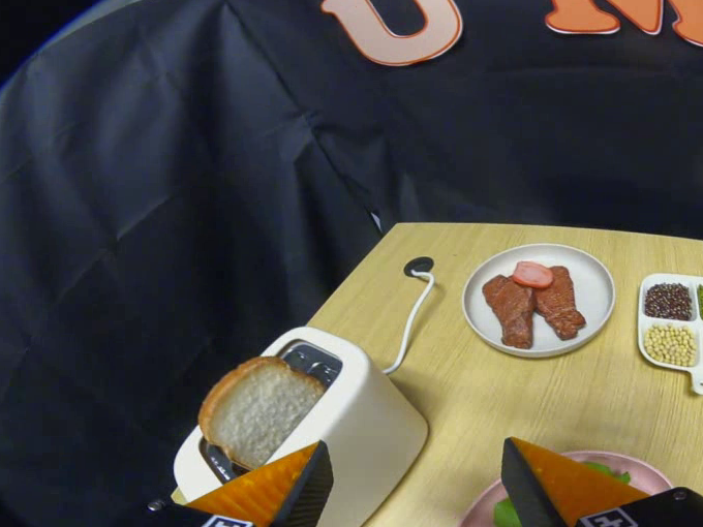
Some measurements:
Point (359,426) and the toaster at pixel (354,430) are 0.6 centimetres apart.
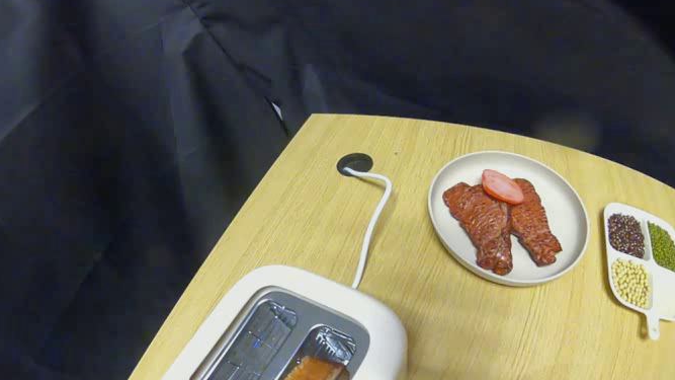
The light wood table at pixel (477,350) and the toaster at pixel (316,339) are 21.2 centimetres apart.
